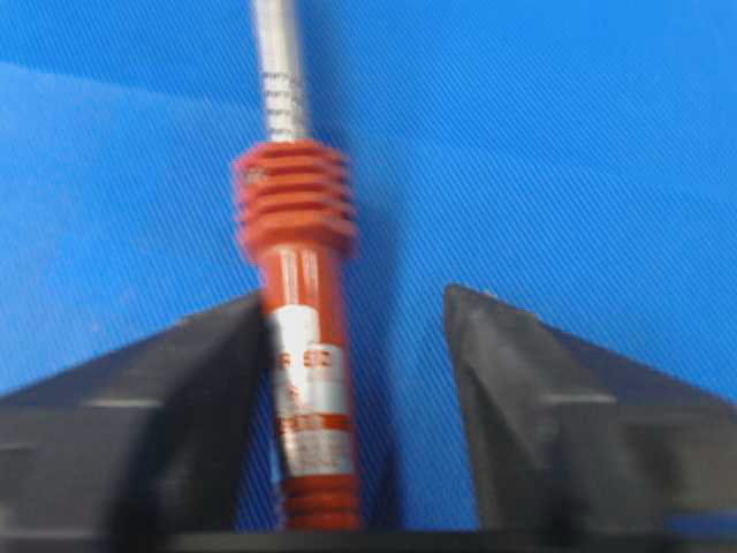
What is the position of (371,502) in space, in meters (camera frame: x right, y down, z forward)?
(0.001, 0.037, 0.127)

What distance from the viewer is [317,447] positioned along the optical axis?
0.418 ft

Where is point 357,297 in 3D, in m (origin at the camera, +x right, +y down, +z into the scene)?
(-0.001, 0.002, 0.139)

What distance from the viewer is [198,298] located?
0.139 meters

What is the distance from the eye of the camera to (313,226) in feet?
0.404

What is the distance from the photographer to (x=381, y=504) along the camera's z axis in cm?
12.7

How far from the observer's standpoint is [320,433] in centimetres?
12.8

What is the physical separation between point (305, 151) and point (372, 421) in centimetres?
4.8

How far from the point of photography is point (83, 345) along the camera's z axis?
0.139 meters

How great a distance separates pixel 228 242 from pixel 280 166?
24 millimetres

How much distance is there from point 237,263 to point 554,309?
5.9 centimetres

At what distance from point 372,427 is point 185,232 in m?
0.049

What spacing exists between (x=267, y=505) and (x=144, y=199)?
0.064 metres

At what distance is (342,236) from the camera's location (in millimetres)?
138

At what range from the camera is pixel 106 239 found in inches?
5.48

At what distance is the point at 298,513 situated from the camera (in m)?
0.125

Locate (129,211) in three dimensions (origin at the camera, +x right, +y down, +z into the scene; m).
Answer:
(-0.044, -0.014, 0.141)

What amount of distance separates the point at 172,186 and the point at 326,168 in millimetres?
37
